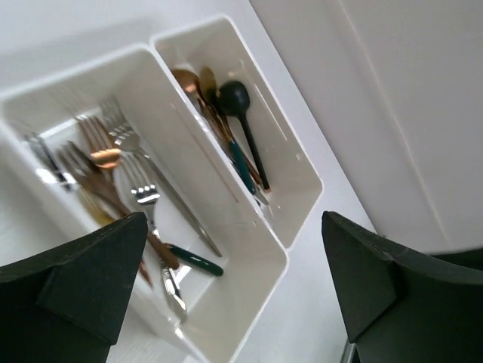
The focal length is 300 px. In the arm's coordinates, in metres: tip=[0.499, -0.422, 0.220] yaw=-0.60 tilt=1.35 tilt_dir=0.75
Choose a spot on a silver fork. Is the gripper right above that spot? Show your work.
Silver fork: pixel (128, 140)
Spot straight below the gripper: (100, 256)
Gap right in the picture ≈ 0.004 m
Gap up in the picture ≈ 0.122 m
Picture right, in the arm's axes = (cos(yaw), sin(yaw)) = (cos(-0.60), sin(-0.60)) = (0.825, -0.565)
Picture up, in the arm's axes = (-sin(yaw), cos(yaw)) = (0.565, 0.825)
Move = gap right × picture right + gap up × picture up = 0.004 × (0.825, -0.565) + 0.122 × (0.565, 0.825) = (0.072, 0.098) m
New position = tip + move = (0.499, -0.422) + (0.072, 0.098) = (0.571, -0.324) m
Distance to move = √(0.072² + 0.098²) = 0.122 m
Lined up (within 0.02 m)? 0.122 ≥ 0.02, so no
